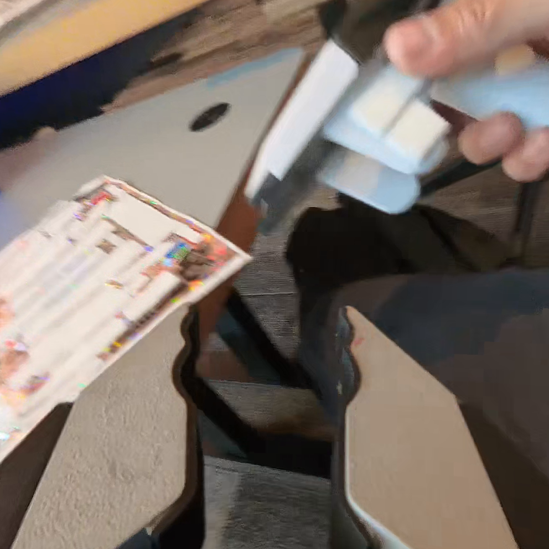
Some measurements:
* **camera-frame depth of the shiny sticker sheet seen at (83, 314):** 0.240m.
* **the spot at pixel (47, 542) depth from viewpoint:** 0.059m.
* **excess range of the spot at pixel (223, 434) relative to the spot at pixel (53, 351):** 0.564m.
